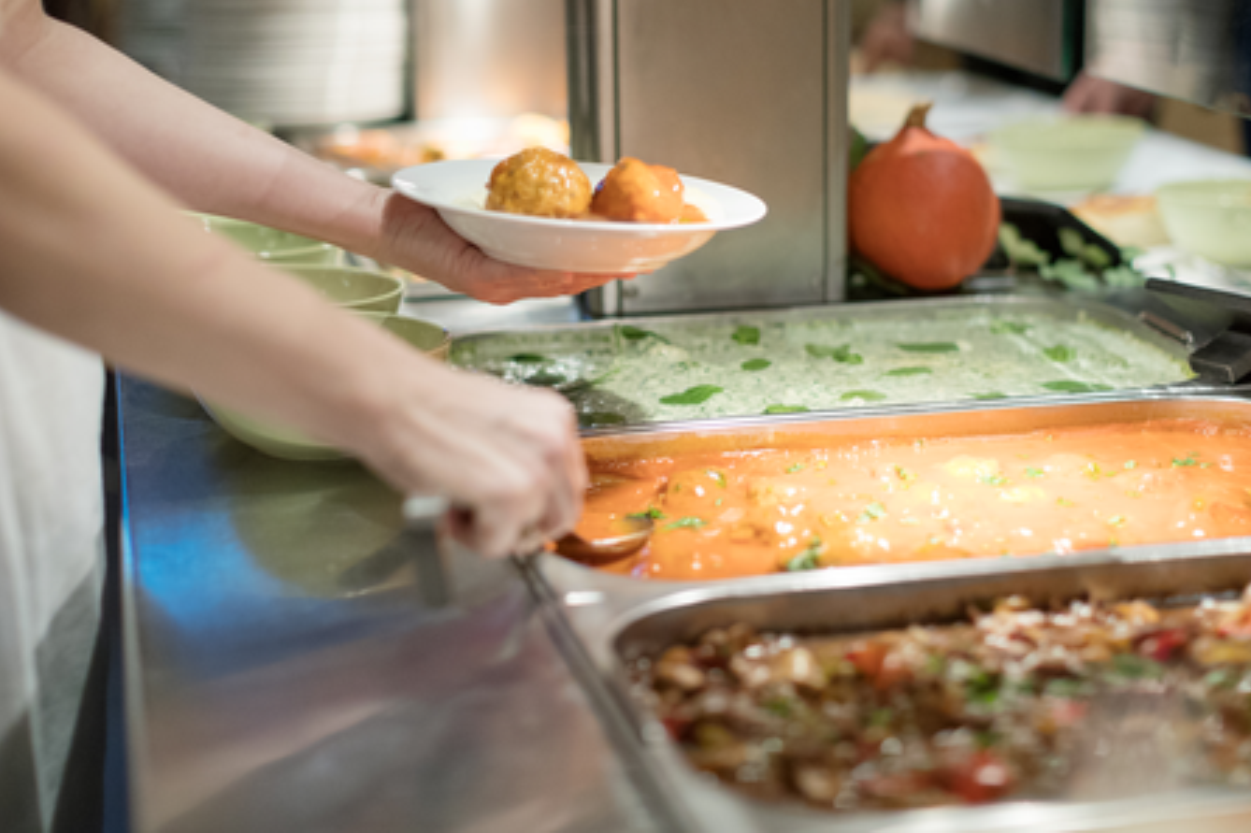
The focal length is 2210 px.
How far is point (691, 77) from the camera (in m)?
1.67
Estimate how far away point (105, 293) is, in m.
0.91
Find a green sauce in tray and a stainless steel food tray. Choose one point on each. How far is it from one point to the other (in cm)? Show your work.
Green sauce in tray: at (820, 363), depth ~ 154.2 cm
Stainless steel food tray: at (969, 422), depth ~ 138.3 cm
Difference in the image plane ~ 8.5 cm
Depth difference = 154.2 - 138.3 = 15.9 cm
Total distance = sqrt(difference in the image plane**2 + depth difference**2) = sqrt(8.5**2 + 15.9**2) = 18.0 cm
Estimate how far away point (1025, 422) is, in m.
1.39
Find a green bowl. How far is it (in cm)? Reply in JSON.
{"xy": [304, 444], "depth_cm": 129.3}
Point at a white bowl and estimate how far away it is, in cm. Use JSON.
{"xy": [570, 234], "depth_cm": 124.5}
